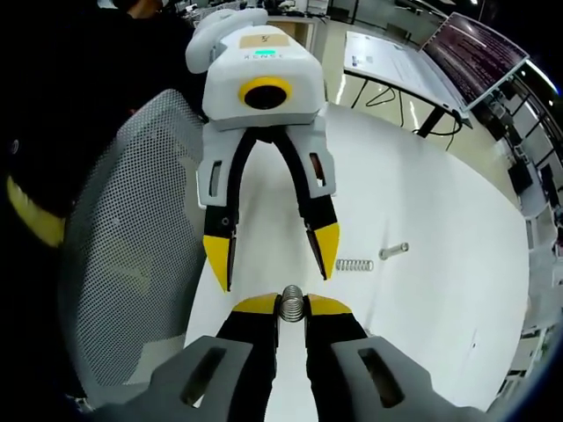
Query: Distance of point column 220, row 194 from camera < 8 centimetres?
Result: no
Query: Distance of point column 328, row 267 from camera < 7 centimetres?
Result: no
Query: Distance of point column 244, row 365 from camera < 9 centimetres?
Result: yes
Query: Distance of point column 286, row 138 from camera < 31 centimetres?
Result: yes
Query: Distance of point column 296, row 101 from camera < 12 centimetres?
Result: yes
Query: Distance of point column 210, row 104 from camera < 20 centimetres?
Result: yes
